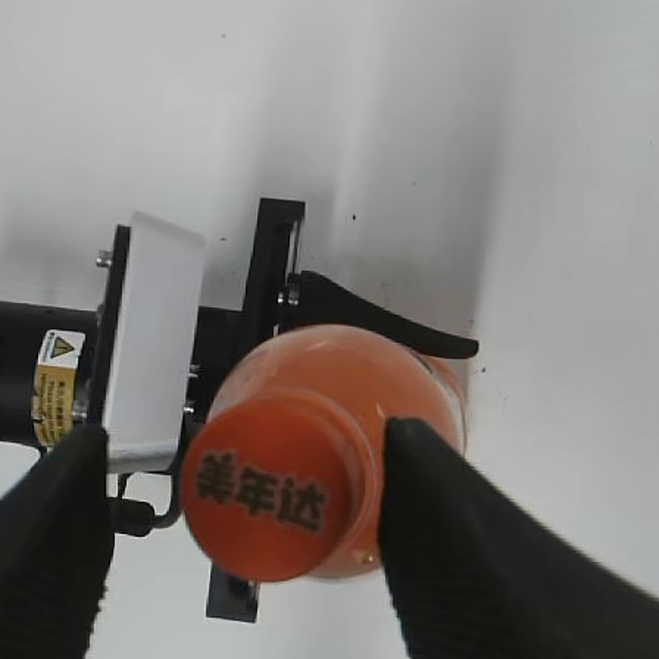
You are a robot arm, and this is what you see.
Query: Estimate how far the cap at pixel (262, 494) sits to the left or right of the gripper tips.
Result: I'd say 0.2 centimeters to the right.
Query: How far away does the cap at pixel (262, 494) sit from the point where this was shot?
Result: About 11.3 centimeters.
